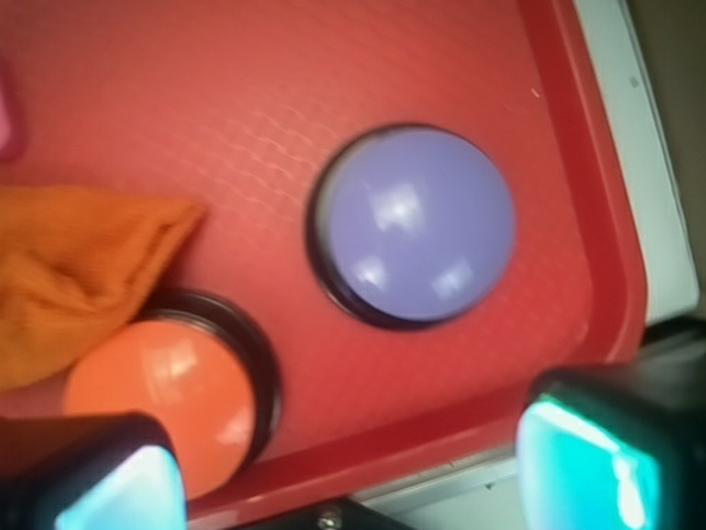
A string stretched from point column 84, row 225 to point column 214, row 178 would measure 5.3 cm.
Along the camera's viewing axis, point column 309, row 368 is 19.9 cm out.
Seen from the camera, point column 319, row 427 lies at a depth of 20.0 cm.
The z-distance from the camera to point column 31, row 70 is 18.5 cm.
The Euclidean distance from point column 31, row 70 to point column 319, row 427 measures 19.5 cm.
Point column 84, row 225 sits 17.2 cm from the camera.
The z-distance from the camera to point column 214, row 178 is 19.2 cm.
Point column 491, row 336 sits 20.5 cm from the camera.
